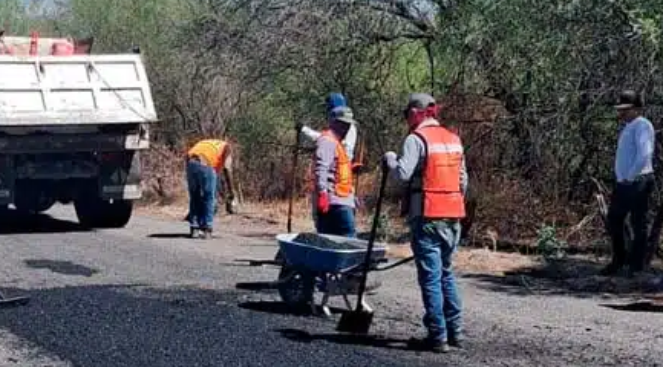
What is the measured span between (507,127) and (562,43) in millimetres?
1899

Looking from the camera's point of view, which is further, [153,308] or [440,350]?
[153,308]

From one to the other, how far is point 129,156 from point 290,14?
285 cm

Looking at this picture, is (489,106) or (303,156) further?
(303,156)

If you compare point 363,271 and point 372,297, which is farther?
point 372,297

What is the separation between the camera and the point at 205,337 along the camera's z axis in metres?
7.81

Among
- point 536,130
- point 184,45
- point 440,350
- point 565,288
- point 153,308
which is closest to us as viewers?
point 440,350

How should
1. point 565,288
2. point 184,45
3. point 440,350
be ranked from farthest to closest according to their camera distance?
point 184,45
point 565,288
point 440,350

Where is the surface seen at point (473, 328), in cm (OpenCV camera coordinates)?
(100, 103, 860)

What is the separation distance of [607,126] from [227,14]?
5.73 metres

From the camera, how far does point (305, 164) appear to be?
18.3 m

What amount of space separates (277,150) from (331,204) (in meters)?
9.07

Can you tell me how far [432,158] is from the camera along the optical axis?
746 centimetres

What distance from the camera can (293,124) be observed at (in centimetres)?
1726

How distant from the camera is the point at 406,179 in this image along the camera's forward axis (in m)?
7.44

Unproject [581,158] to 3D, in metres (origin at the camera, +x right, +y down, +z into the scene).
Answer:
(2.67, -0.27, 13.10)

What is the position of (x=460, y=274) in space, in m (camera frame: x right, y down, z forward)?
(1.22, 0.87, 11.51)

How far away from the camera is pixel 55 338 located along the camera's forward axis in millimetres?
7713

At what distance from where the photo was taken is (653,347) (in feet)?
26.4

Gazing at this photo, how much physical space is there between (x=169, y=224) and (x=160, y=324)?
7735mm

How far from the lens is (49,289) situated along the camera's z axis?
9.78 metres

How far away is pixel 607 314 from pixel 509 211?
4.36m

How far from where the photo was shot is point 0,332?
792 cm
